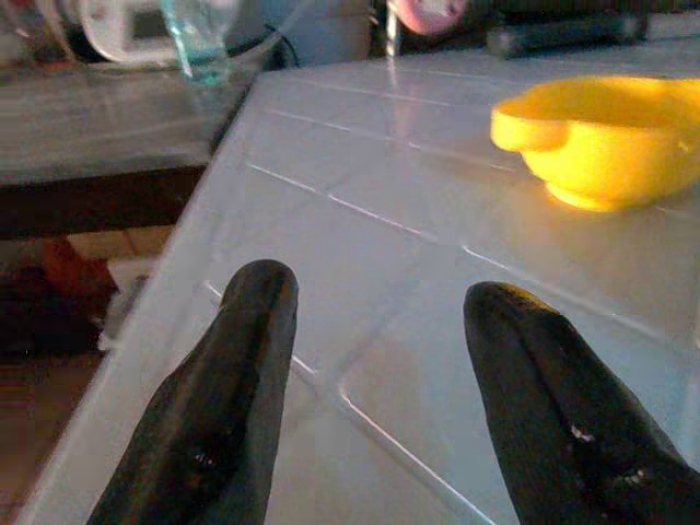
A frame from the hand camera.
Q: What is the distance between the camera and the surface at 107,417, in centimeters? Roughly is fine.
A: 16 cm.
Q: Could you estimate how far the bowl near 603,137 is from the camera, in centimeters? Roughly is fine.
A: 20 cm.
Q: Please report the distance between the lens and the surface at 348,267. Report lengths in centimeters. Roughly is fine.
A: 22 cm.
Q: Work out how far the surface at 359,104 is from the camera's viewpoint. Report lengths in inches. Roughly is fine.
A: 18 in.
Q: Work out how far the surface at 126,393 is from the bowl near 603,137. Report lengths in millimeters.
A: 232 mm.
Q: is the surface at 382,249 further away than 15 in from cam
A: No.
